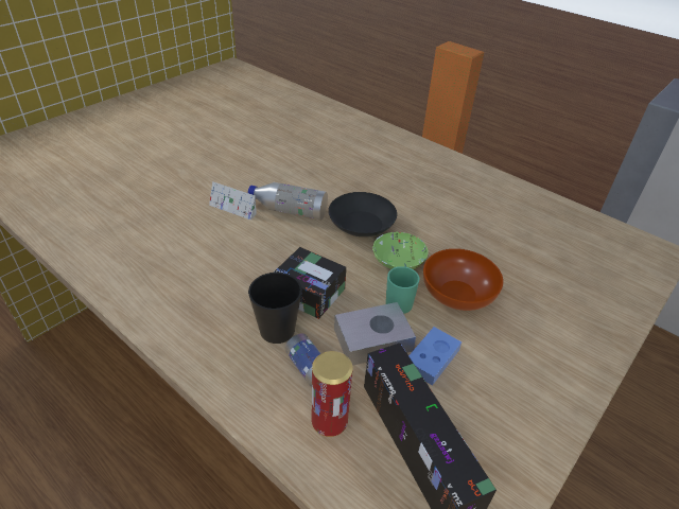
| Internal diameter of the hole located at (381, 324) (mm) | 40 |
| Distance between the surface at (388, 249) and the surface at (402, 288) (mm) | 182 |
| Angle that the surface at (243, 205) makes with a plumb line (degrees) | 24 |
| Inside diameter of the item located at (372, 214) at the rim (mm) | 141 |
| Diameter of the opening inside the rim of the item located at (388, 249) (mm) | 103 |
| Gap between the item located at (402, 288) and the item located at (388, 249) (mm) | 40 |
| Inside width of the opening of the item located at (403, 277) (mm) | 50 |
